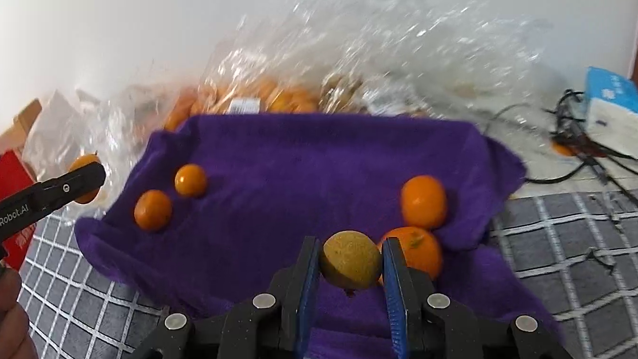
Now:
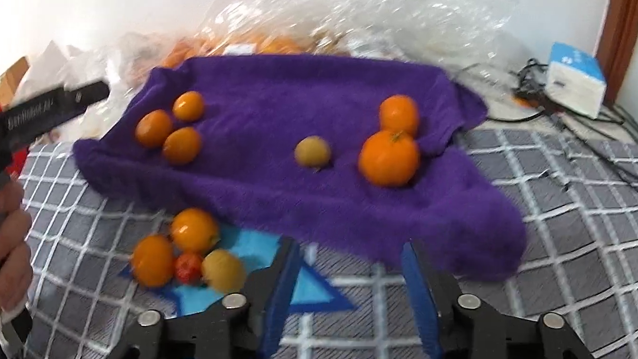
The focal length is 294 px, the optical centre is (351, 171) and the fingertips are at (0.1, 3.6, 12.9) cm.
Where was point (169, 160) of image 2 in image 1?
[169, 249]
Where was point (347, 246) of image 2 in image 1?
out of view
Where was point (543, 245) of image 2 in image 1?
[579, 347]
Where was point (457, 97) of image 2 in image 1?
[492, 165]
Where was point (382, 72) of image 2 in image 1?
[404, 132]
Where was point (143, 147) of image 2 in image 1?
[142, 231]
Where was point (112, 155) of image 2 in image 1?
[111, 242]
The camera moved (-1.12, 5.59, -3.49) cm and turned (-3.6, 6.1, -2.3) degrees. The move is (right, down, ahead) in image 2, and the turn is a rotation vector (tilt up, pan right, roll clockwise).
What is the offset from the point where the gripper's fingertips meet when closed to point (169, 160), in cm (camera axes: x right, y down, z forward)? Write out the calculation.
In image 1: (169, 249)
Lens distortion: too large to triangulate
Depth: about 22.9 cm
Right of the camera: about -16.5 cm
Down from the camera: about -0.9 cm
From the fingertips = (right, down, depth) - fingertips = (-16.5, -0.9, 22.9) - (0.1, 3.6, 12.9) = (-16.6, -4.5, 10.0) cm
Between the fingers? no
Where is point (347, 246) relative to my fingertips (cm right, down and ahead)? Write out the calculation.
In image 1: out of view, so can't triangulate
Depth: about 17.9 cm
Right of the camera = (x - centre x) * depth / focal length = (347 - 351) * 17.9 / 294 = -0.2 cm
Down from the camera = (y - centre y) * depth / focal length = (246 - 171) * 17.9 / 294 = 4.6 cm
From the fingertips = (right, down, depth) - fingertips = (-0.2, 4.6, 17.9) - (0.1, 3.6, 12.9) = (-0.3, 1.0, 5.0) cm
Between the fingers? no
